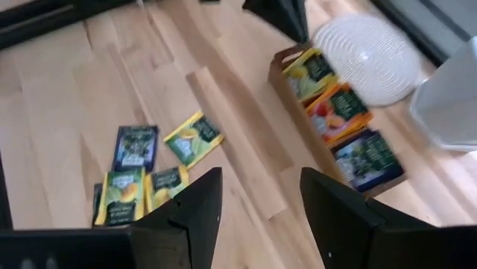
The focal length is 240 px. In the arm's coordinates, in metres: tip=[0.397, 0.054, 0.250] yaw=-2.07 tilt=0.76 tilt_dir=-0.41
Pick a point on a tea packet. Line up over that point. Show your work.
Tea packet: at (196, 137)
Spot straight below the gripper: (264, 217)
Error right in the image ≈ -0.104 m
Error up in the image ≈ 0.119 m
Image right, in the arm's axes = (cos(yaw), sin(yaw)) = (cos(-2.07), sin(-2.07)) = (-0.479, -0.878)
Image up, in the arm's axes = (-sin(yaw), cos(yaw)) = (0.878, -0.479)
Move = error right * image right + error up * image up = -0.104 * (-0.479, -0.878) + 0.119 * (0.878, -0.479) = (0.154, 0.034) m
Target = tip + move = (0.397, 0.054) + (0.154, 0.034) = (0.551, 0.088) m
Distance to move = sqrt(0.154^2 + 0.034^2) = 0.158 m
Lined up before moving (within 0.02 m)? 0.158 >= 0.02, so no
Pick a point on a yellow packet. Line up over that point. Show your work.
Yellow packet: at (121, 204)
Spot straight below the gripper: (264, 217)
Error right in the image ≈ -0.200 m
Error up in the image ≈ 0.015 m
Image right, in the arm's axes = (cos(yaw), sin(yaw)) = (cos(-2.07), sin(-2.07)) = (-0.479, -0.878)
Image up, in the arm's axes = (-sin(yaw), cos(yaw)) = (0.878, -0.479)
Move = error right * image right + error up * image up = -0.200 * (-0.479, -0.878) + 0.015 * (0.878, -0.479) = (0.109, 0.168) m
Target = tip + move = (0.397, 0.054) + (0.109, 0.168) = (0.506, 0.222) m
Distance to move = sqrt(0.109^2 + 0.168^2) = 0.200 m
Lined up before moving (within 0.02 m)? 0.200 >= 0.02, so no
